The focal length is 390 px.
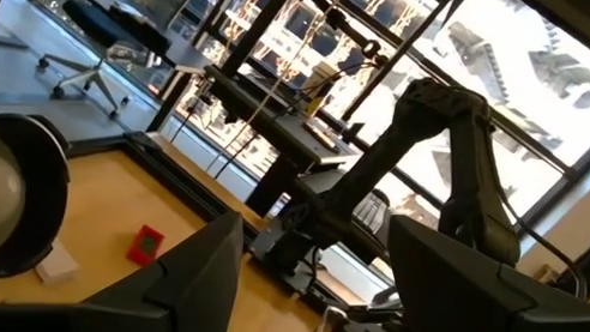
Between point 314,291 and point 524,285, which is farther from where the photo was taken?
point 314,291

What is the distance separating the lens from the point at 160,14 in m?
2.79

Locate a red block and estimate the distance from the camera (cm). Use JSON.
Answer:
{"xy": [146, 242], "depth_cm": 52.6}

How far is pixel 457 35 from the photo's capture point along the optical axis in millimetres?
3179

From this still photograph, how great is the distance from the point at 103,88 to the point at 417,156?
2.62m

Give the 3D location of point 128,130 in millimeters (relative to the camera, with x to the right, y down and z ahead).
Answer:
(-1249, -270, 2851)

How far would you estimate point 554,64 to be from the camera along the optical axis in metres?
3.06

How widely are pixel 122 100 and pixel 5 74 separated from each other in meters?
0.87

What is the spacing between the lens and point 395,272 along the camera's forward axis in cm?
10.1

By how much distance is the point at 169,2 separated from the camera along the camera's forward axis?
2.82m

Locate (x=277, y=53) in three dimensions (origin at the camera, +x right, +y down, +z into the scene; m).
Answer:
(-0.153, -0.964, 3.306)

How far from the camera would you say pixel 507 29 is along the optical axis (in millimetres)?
3087

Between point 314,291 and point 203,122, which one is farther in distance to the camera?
point 203,122

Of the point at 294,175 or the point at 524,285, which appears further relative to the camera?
the point at 294,175

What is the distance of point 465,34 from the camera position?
3.16 metres

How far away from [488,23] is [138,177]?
127.67 inches

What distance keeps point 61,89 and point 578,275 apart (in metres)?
3.01

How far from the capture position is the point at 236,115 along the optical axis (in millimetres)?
1170
